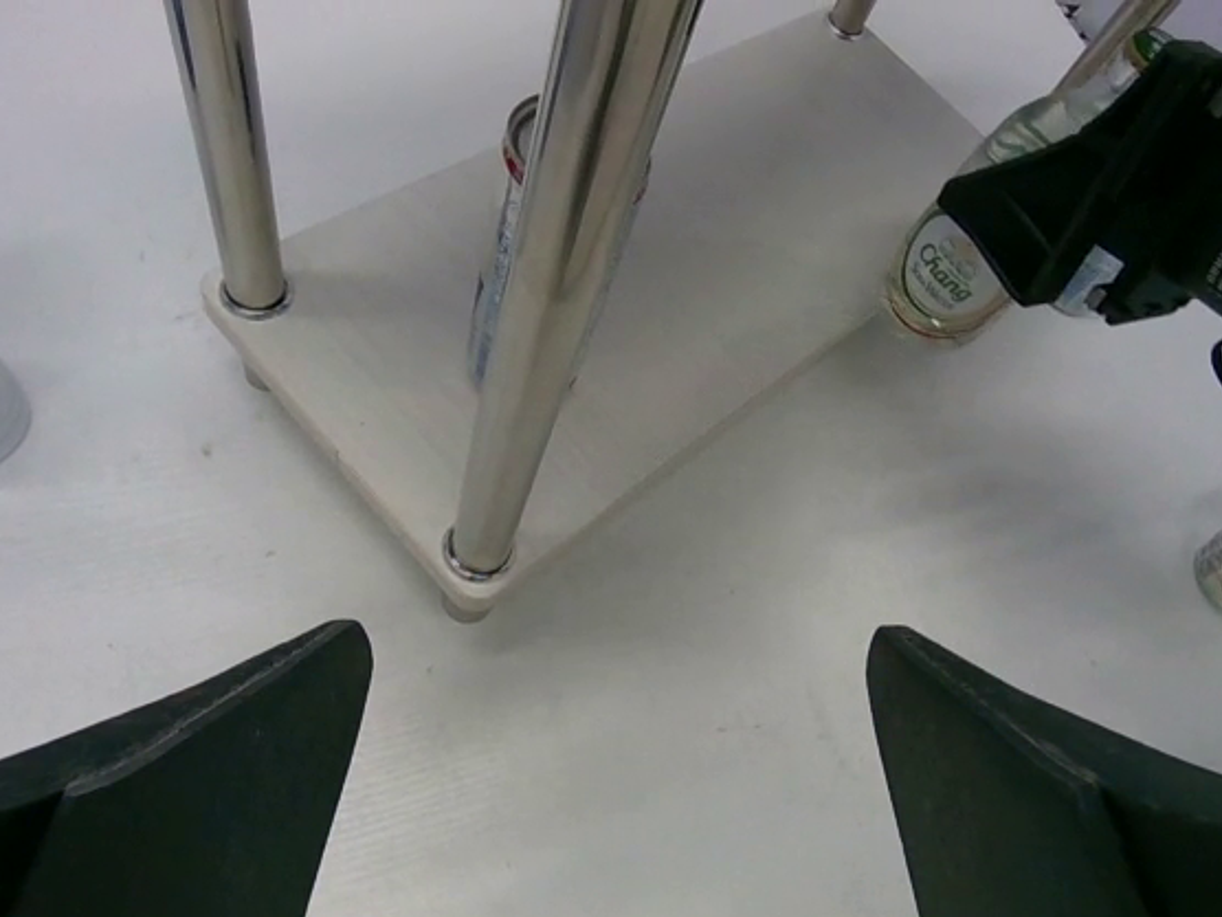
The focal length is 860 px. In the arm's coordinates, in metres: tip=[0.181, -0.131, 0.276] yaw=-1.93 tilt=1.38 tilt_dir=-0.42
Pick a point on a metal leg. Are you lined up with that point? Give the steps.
Metal leg: pixel (212, 34)
Going straight down, the gripper lands at: (464, 853)
Offset right in the image ≈ -0.121 m
Offset up in the image ≈ 0.206 m
Image right, in the arm's axes = (cos(yaw), sin(yaw)) = (cos(-1.93), sin(-1.93)) = (-0.352, -0.936)
Image up, in the arm's axes = (-sin(yaw), cos(yaw)) = (0.936, -0.352)
Move = offset right × image right + offset up × image up = -0.121 × (-0.352, -0.936) + 0.206 × (0.936, -0.352) = (0.235, 0.041) m
New position = tip + move = (0.181, -0.131) + (0.235, 0.041) = (0.416, -0.090) m
Distance to move = √(0.235² + 0.041²) = 0.239 m
Lined up (within 0.02 m)? 0.239 ≥ 0.02, so no
